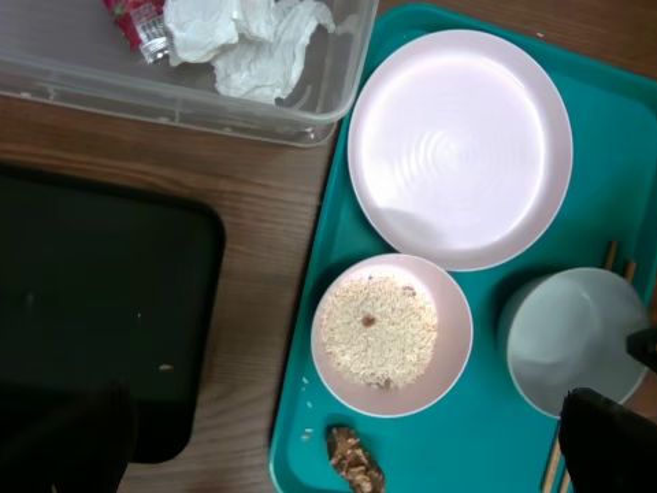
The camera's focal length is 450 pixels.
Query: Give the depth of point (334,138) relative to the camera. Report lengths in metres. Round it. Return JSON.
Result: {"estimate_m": 0.35}
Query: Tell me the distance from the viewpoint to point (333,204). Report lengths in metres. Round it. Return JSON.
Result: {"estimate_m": 0.34}
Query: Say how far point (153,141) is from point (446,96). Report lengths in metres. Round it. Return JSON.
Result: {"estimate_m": 0.23}
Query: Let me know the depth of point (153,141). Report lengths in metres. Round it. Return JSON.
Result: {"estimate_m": 0.33}
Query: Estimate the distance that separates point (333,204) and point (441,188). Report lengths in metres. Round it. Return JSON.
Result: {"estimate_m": 0.09}
